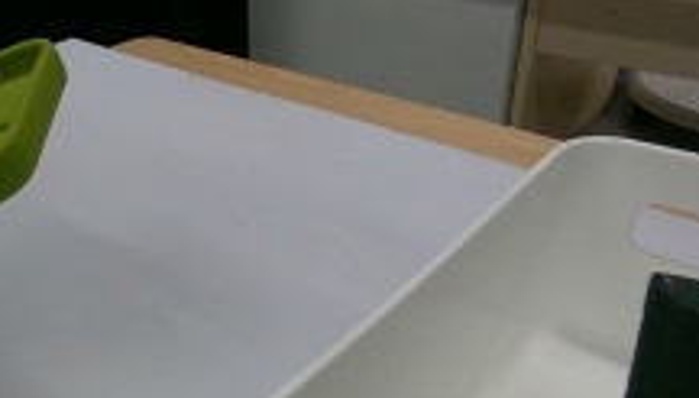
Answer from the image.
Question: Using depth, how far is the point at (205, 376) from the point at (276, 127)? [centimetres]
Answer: 26.6 centimetres

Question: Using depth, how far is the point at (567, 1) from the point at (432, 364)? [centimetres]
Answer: 141.3 centimetres

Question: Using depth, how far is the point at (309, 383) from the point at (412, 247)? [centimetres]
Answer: 22.4 centimetres

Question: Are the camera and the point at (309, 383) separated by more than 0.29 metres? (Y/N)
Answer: N

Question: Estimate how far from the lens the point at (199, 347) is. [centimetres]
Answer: 31.1 centimetres

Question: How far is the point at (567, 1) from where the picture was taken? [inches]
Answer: 59.8 inches

